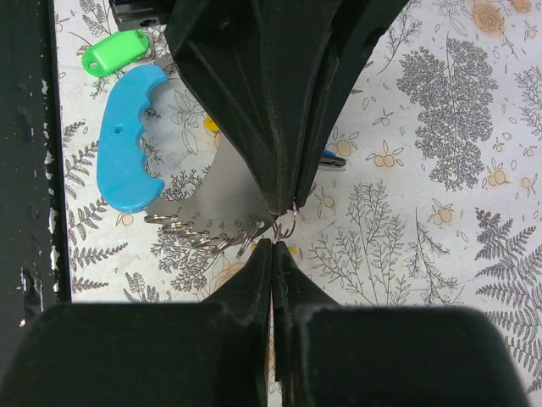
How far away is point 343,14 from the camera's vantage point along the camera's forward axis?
0.088 metres

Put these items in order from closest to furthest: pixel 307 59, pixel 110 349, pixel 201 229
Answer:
pixel 110 349, pixel 307 59, pixel 201 229

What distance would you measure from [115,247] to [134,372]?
20.7cm

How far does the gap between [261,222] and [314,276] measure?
90mm

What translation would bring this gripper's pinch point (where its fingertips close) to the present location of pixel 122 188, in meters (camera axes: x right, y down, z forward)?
(-0.079, -0.028, 0.024)

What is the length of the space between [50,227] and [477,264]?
30.4 centimetres

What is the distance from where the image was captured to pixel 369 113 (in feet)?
0.839

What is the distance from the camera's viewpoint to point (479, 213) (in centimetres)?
25.7

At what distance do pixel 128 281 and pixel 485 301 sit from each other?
258 millimetres

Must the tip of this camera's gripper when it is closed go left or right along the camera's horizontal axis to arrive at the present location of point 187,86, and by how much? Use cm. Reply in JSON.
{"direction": "left", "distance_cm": 3.4}

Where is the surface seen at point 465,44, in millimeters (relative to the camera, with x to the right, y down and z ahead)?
(162, -138, 278)

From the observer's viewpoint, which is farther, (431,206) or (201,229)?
(431,206)

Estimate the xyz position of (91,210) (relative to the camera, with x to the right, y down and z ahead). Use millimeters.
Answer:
(-121, 2, 217)

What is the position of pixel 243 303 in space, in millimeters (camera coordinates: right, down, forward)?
(-7, 23, 80)

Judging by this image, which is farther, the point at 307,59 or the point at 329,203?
the point at 329,203

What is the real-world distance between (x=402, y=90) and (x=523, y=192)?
0.129 m

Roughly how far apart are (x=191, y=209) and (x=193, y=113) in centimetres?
9.8

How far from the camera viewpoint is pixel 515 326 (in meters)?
0.249

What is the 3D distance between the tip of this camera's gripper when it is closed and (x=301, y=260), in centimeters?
8.8

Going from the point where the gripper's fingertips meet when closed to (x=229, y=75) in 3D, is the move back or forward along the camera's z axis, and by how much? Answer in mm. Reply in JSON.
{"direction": "back", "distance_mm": 32}

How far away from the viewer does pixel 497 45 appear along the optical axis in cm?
28.2

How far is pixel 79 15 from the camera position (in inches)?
9.20

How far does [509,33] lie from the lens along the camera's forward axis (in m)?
0.286

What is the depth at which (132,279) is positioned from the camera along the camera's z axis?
0.215 meters

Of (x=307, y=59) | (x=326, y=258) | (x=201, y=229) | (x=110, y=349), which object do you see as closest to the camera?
(x=110, y=349)

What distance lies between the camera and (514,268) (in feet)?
0.837

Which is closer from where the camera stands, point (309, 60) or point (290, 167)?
point (309, 60)
